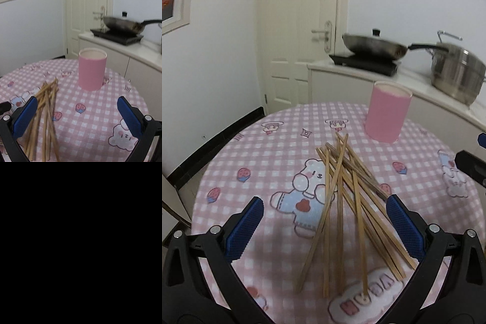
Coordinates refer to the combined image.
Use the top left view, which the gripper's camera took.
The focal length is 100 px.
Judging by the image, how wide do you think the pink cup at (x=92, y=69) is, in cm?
7.6 centimetres
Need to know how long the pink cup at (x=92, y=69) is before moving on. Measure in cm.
13.5 centimetres
